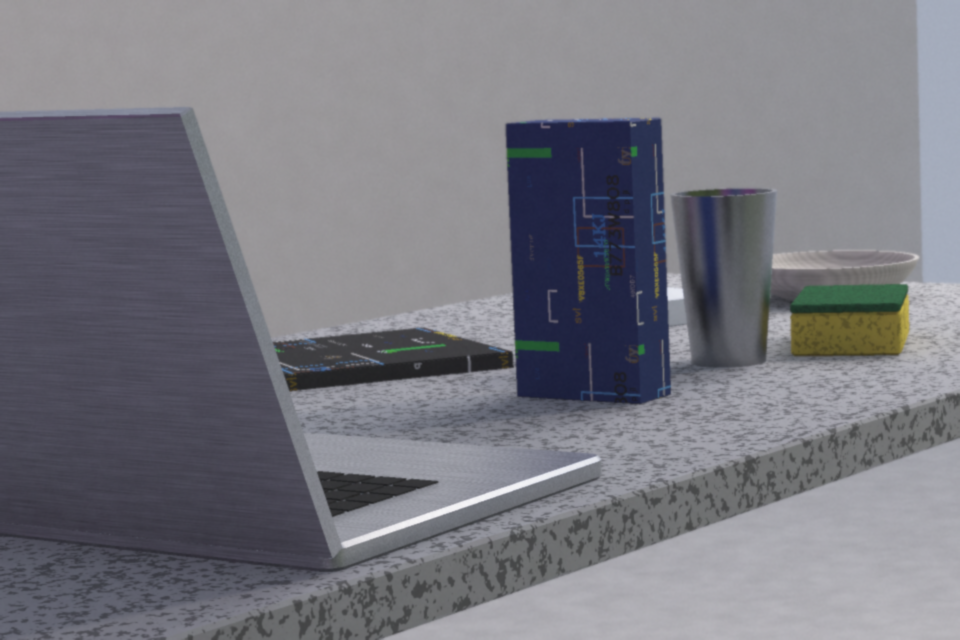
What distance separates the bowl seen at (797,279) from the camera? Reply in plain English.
1.85 meters from the camera.
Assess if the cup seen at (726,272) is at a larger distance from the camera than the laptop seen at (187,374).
Yes.
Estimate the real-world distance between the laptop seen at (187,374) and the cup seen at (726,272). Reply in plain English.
Somewhere around 0.62 meters.
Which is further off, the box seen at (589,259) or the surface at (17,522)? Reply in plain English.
The box seen at (589,259) is the farther one.
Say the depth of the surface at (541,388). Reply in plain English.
1.47 meters from the camera.
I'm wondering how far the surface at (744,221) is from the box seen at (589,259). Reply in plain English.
Roughly 0.15 meters in a straight line.
